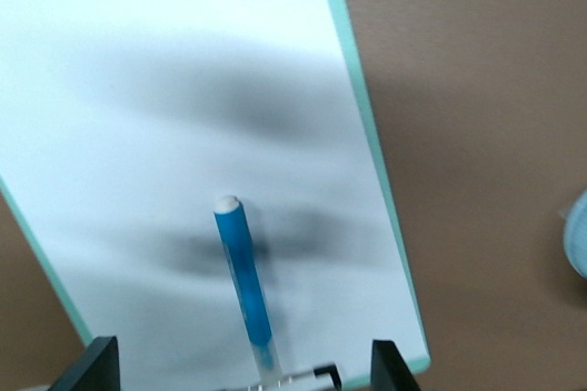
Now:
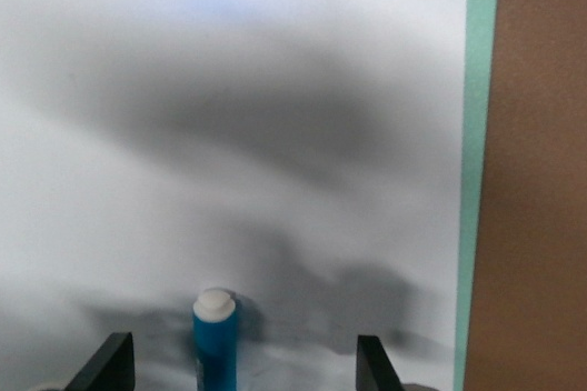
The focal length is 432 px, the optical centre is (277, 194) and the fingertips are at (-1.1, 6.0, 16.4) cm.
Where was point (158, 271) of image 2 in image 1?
[187, 194]
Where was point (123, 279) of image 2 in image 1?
[167, 204]
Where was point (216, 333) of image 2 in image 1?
[231, 223]
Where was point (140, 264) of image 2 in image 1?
[175, 192]
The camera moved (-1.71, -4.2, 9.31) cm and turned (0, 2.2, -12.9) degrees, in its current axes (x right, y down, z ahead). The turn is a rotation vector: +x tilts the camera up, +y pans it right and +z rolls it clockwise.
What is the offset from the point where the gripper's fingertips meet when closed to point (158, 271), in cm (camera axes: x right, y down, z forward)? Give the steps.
Match in image 1: (187, 194)
Lens distortion: small
Corrected for the turn = (187, 194) rotated by (0, -2.2, 12.9) degrees = (172, 172)
Disparity in y = 172 - 271 = -99 px
Pixels from centre = 172 - 194 = -22 px
Depth = (focal length * move down - pixels from centre * move ahead) / disparity = (432 * (-4.2) - (-22) * 9.31) / (-99) = (-1814.4 - (-204.82)) / (-99) = -1609.58 / (-99) = 16.3 cm
Right of the camera = (x - centre x) * depth / focal length = (158 - 277) * 16.3 / 432 = -4.5 cm
Down from the camera = (y - centre y) * depth / focal length = (271 - 194) * 16.3 / 432 = 2.9 cm
Offset = (right, down, depth) - fingertips = (-4.5, 2.9, 16.3) - (-1.1, 6.0, 16.4) = (-3.4, -3.1, -0.1) cm
Between the fingers? no
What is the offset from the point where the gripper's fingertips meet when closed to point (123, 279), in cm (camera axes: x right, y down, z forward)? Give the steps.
Match in image 1: (167, 204)
Lens distortion: small
Corrected for the turn = (167, 204) rotated by (0, -2.2, 12.9) degrees = (150, 177)
Disparity in y = 177 - 279 = -102 px
Pixels from centre = 177 - 194 = -17 px
Depth = (focal length * move down - pixels from centre * move ahead) / disparity = (432 * (-4.2) - (-17) * 9.31) / (-102) = (-1814.4 - (-158.27)) / (-102) = -1656.13 / (-102) = 16.2 cm
Right of the camera = (x - centre x) * depth / focal length = (123 - 277) * 16.2 / 432 = -5.8 cm
Down from the camera = (y - centre y) * depth / focal length = (279 - 194) * 16.2 / 432 = 3.2 cm
Offset = (right, down, depth) - fingertips = (-5.8, 3.2, 16.2) - (-1.1, 6.0, 16.4) = (-4.7, -2.8, -0.2) cm
Between the fingers? no
